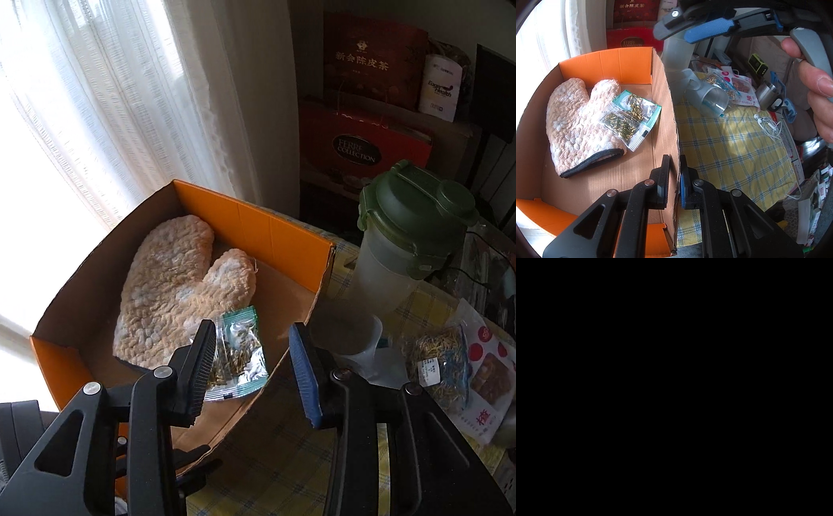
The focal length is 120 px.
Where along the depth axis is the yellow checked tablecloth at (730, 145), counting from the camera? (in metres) 0.245
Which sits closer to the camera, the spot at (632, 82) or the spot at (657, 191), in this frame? spot at (657, 191)
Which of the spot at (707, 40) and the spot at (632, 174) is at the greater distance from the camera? spot at (707, 40)
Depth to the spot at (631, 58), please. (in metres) 0.214
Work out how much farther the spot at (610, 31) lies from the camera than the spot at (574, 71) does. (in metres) 0.166
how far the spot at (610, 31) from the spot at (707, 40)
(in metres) 0.757
